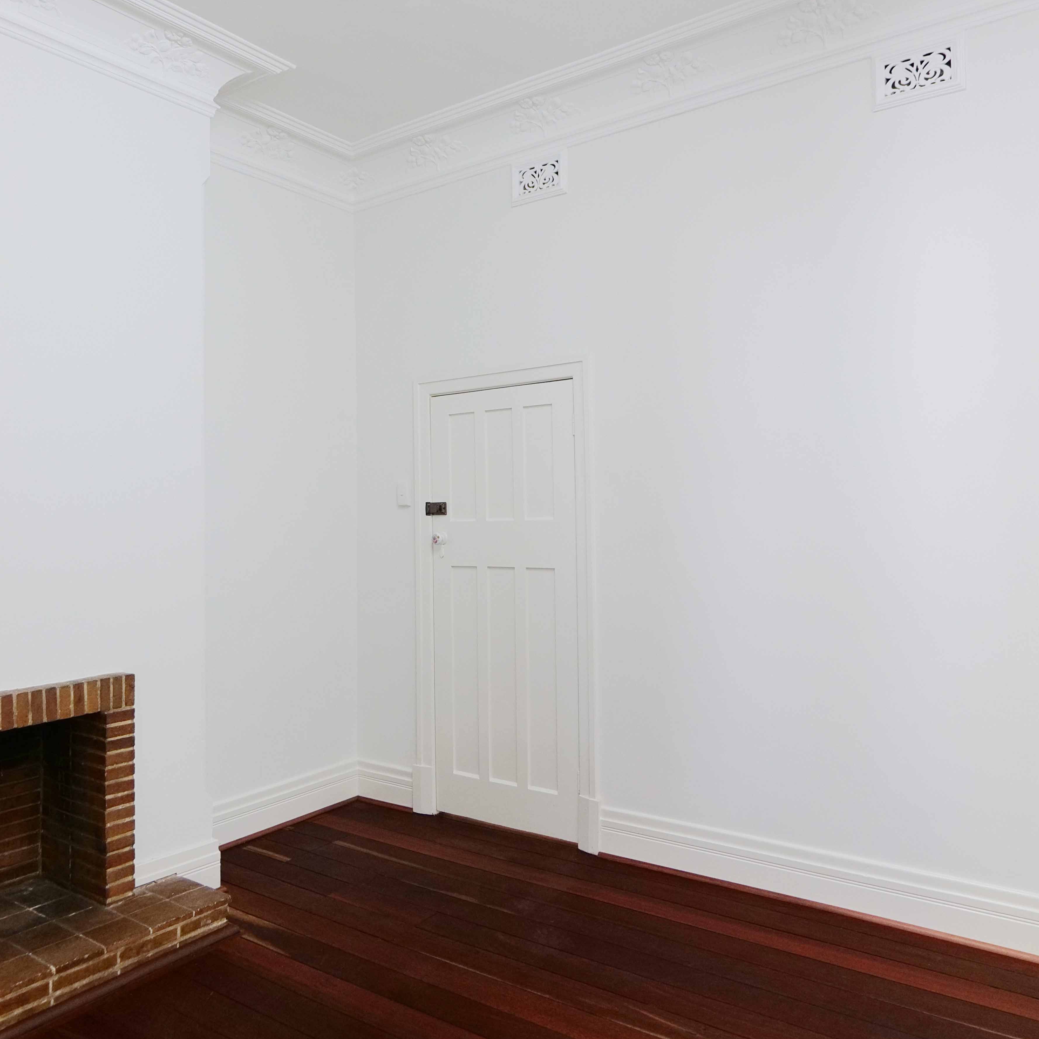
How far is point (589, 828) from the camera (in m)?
3.54
